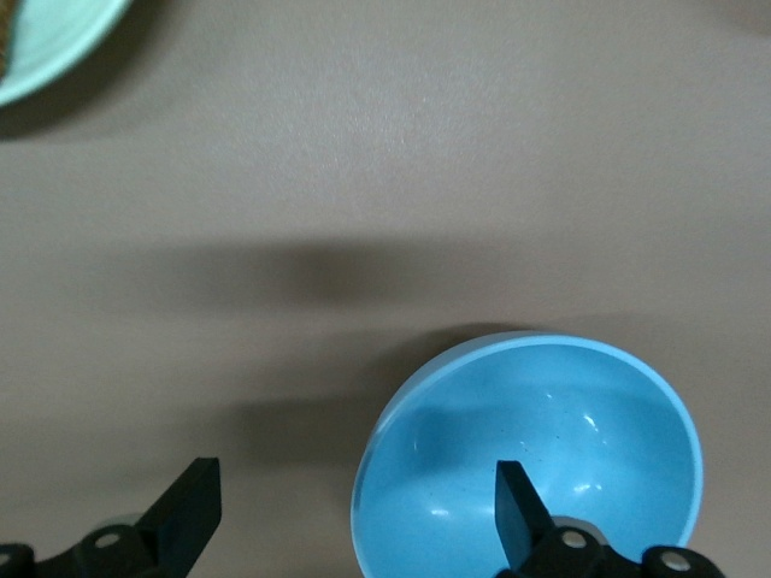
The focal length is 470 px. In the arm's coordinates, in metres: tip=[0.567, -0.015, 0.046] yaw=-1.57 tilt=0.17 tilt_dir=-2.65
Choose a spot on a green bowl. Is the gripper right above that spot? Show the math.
Green bowl: pixel (54, 33)
Spot straight below the gripper: (360, 470)
Offset right in the picture ≈ -0.100 m
Offset up in the picture ≈ 0.153 m
Picture right, in the arm's axes = (cos(yaw), sin(yaw)) = (cos(-1.57), sin(-1.57)) = (0.001, -1.000)
Picture up, in the arm's axes = (-sin(yaw), cos(yaw)) = (1.000, 0.001)
Move = offset right · picture right + offset up · picture up = -0.100 · (0.001, -1.000) + 0.153 · (1.000, 0.001) = (0.153, 0.100) m
New position = tip + move = (0.567, -0.015) + (0.153, 0.100) = (0.720, 0.085) m
Distance to move = √(0.153² + 0.100²) = 0.183 m
Lined up (within 0.02 m)? 0.183 ≥ 0.02, so no
